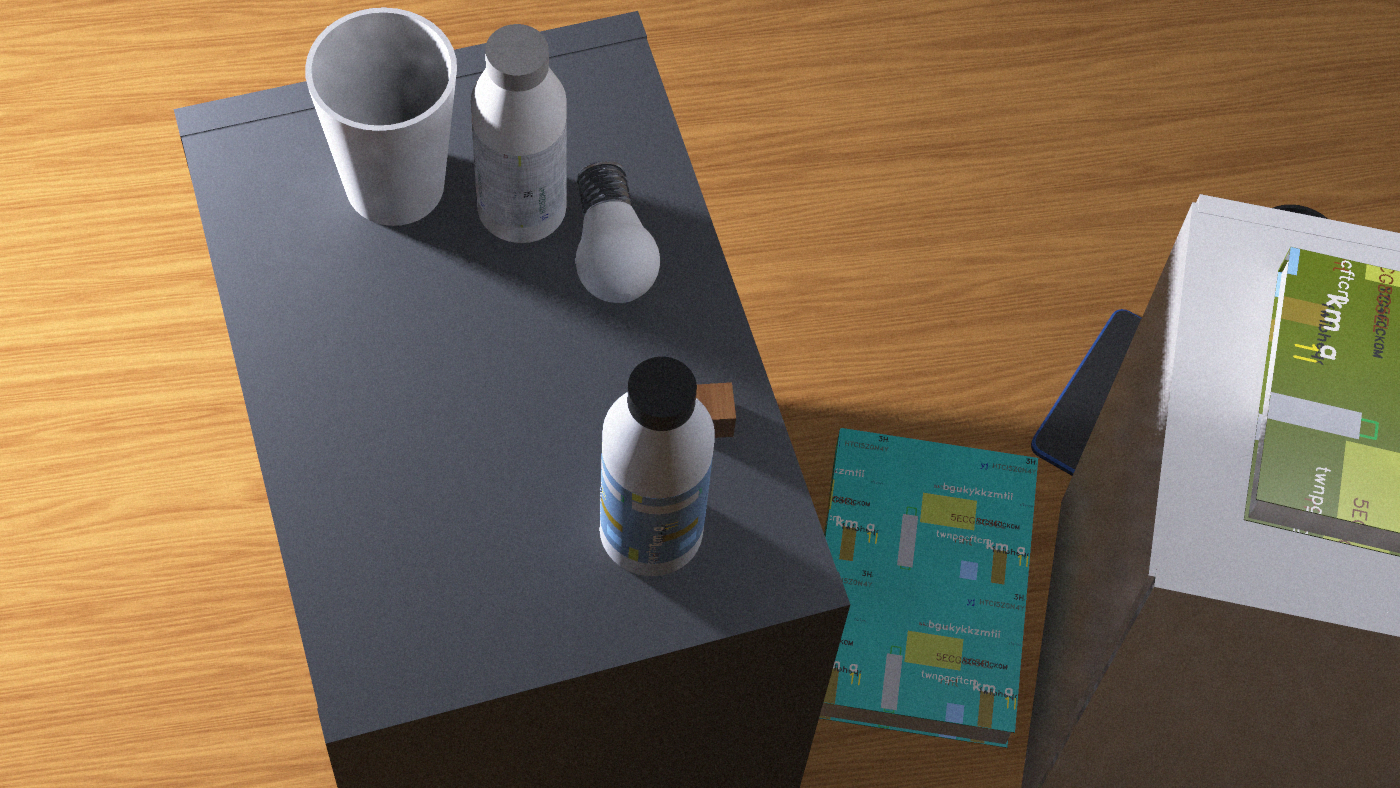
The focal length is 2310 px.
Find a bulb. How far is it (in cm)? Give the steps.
Location: (613, 237)
Endpoints: (582, 232), (648, 232)
Apparent size = 648 - 582 = 66 px
Real size ~ 3.3 cm
Distance from the camera = focal length * real size / apparent size = 2310 * 3.3 / 66 = 115.5 cm
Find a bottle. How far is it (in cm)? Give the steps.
Location: (655, 470)
Endpoints: (602, 461), (710, 471)
Apparent size = sqrt((710 - 602)**2 + (471 - 461)**2) = 108 px
Real size ~ 4.9 cm
Distance from the camera = focal length * real size / apparent size = 2310 * 4.9 / 108 = 104.8 cm
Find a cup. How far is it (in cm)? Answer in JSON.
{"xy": [385, 89], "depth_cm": 118.8}
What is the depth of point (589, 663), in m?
1.10
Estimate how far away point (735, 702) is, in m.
1.19
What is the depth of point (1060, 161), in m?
1.78
